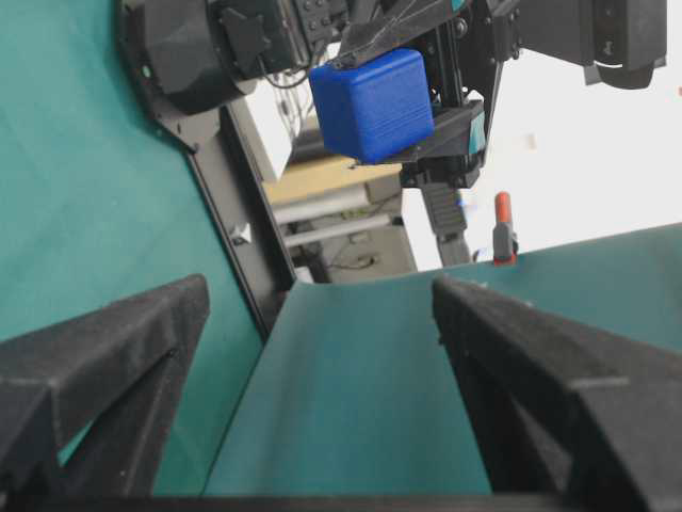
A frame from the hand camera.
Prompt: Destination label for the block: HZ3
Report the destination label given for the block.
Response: The destination label for the block is HZ3.

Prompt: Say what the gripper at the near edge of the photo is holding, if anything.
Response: Nothing

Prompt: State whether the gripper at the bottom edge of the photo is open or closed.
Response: Open

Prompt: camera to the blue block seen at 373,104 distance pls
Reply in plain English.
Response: 30.0 centimeters, roughly.

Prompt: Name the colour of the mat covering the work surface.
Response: Green

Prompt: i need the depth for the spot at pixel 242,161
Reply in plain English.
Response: Estimated at 86.9 centimeters.

